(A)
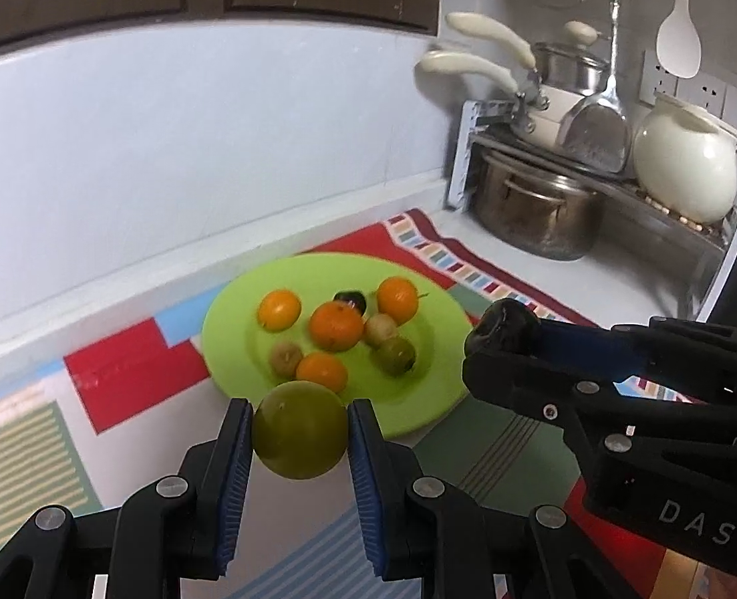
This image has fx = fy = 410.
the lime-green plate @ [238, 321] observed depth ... 31.7 cm
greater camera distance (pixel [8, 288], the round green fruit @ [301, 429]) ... pixel [8, 288]
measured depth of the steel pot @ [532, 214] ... 48.1 cm
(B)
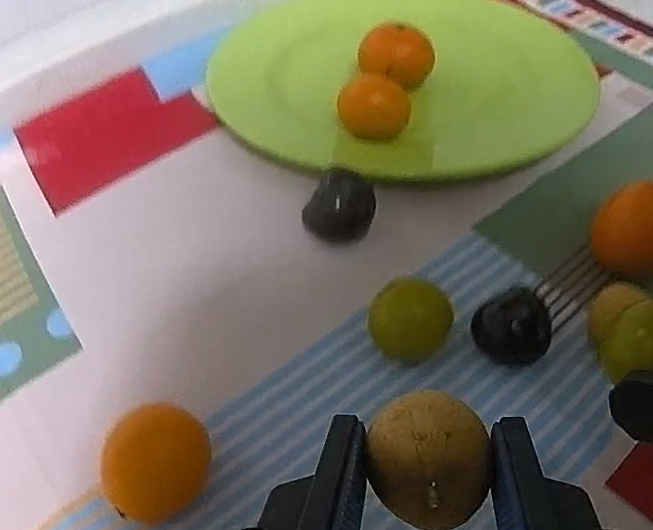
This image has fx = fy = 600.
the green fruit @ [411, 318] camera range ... 19.3 cm
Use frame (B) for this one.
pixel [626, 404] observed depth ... 12.4 cm
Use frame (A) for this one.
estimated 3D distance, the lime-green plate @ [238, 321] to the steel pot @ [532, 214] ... 37.4 cm
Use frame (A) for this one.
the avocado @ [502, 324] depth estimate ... 14.5 cm
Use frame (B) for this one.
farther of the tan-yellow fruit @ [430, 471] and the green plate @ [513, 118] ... the green plate
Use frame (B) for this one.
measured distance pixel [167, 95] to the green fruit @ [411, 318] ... 21.5 cm
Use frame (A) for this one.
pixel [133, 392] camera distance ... 25.7 cm
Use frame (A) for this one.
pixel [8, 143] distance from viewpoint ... 17.1 cm
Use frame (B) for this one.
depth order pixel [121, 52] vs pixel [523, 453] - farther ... pixel [121, 52]
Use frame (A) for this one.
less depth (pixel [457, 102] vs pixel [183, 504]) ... pixel [183, 504]
